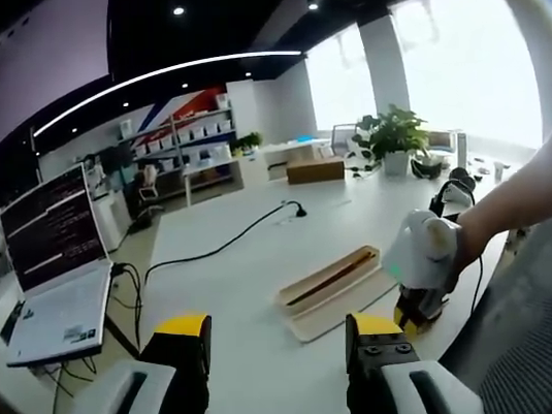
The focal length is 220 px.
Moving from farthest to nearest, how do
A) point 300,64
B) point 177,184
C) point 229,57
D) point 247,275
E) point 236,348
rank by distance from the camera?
point 177,184
point 300,64
point 229,57
point 247,275
point 236,348

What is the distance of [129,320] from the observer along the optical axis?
145.4 centimetres

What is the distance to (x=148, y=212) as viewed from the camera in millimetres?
3959

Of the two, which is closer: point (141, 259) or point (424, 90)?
point (424, 90)

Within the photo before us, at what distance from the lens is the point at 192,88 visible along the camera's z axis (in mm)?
5023

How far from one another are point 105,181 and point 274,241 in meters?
4.454

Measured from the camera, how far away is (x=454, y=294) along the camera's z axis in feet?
0.897

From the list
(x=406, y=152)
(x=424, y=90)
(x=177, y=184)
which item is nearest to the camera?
(x=406, y=152)

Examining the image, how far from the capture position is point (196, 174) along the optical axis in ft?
16.538

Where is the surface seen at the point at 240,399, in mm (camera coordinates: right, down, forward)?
(-52, 259, 208)

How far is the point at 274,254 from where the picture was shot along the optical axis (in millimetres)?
553

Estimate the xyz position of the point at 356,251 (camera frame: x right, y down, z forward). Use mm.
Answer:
(176, 96, 448)

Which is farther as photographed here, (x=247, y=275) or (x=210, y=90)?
(x=210, y=90)

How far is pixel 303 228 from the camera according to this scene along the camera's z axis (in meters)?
0.657

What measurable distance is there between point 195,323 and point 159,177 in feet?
18.819

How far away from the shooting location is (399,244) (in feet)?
0.602

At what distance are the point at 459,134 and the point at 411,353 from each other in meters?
1.376

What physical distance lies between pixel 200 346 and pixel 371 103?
11.940 ft

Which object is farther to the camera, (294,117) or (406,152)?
(294,117)

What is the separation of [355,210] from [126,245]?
11.847ft

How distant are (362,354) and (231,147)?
367.7 centimetres

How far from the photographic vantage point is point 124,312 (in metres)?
1.559

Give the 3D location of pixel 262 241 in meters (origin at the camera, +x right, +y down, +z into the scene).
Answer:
(-0.040, 0.099, 0.631)
